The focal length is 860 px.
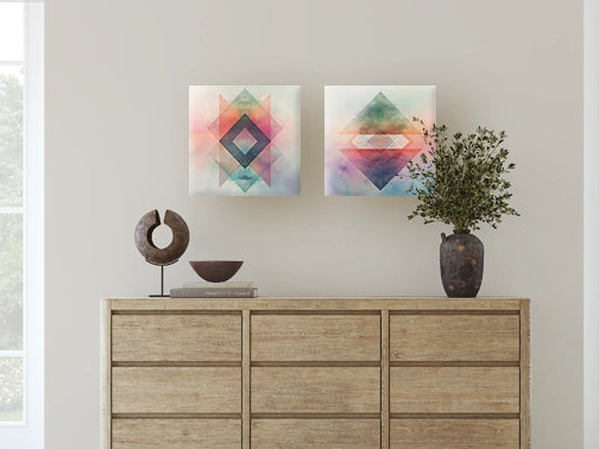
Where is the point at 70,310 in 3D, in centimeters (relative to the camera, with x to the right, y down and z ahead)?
(-103, 39, 388)

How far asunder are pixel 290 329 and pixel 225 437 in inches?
19.8

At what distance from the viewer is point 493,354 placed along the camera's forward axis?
344 centimetres

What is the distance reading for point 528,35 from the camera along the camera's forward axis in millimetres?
3909

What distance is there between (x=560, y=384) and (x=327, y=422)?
3.76ft

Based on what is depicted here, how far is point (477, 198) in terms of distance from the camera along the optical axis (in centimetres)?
359

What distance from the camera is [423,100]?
3.80m

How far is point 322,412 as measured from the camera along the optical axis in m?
3.43

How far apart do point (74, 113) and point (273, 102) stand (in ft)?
2.97

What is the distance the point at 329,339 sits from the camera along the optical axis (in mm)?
3451

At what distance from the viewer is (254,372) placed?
3448 millimetres

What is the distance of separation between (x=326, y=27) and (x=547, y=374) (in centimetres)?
186

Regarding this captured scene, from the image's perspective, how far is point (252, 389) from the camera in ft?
11.3

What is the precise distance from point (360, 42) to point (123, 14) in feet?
3.55

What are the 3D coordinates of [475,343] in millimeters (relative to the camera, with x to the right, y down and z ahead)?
(709, 479, 3441)

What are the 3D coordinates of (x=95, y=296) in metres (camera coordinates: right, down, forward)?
(-0.92, 0.32, 3.89)

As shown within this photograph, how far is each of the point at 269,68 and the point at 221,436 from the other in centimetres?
164

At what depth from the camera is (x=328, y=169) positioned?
12.5 ft
